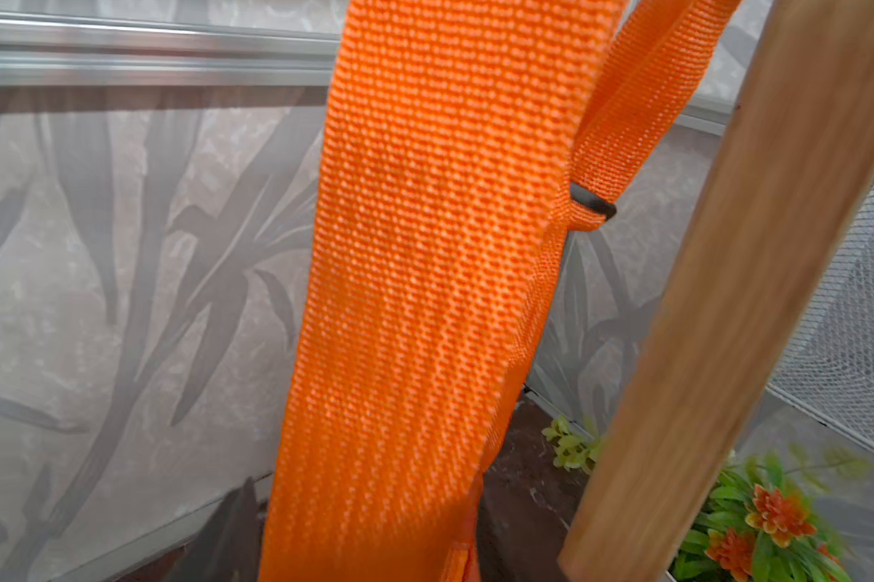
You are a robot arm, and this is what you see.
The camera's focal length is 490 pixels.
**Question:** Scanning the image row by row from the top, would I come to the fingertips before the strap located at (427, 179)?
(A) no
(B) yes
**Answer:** (A)

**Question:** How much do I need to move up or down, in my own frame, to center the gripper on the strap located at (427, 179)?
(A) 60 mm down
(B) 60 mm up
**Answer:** (B)

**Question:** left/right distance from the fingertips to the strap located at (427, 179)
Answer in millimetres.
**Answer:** 10 mm right

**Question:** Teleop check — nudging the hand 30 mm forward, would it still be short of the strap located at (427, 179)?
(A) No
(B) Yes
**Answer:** (A)

